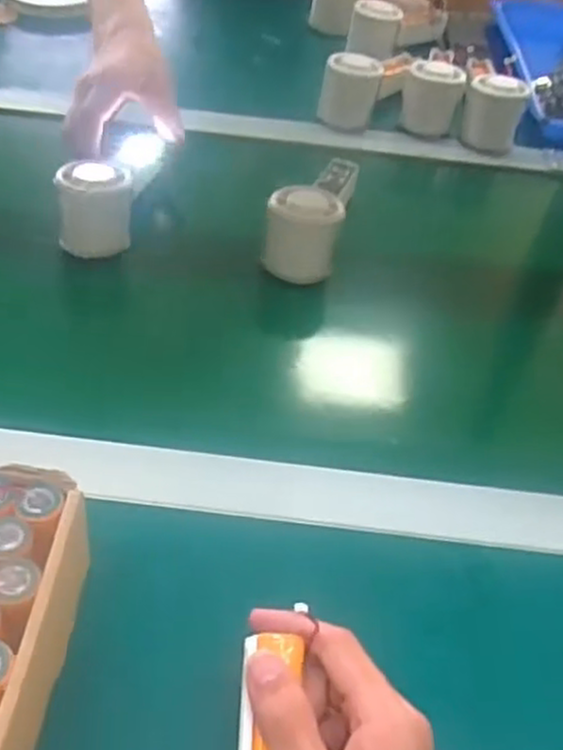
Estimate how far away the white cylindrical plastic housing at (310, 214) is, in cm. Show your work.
Endpoints: (334, 158), (297, 285)
True size ≈ 11.0 cm
Apparent size = √((334 − 297)² + (285 − 158)²) = 132 px
Focal length ≈ 750 px
Depth = focal length × true size ÷ apparent size = 750 × 11.0 ÷ 132 = 62.5 cm
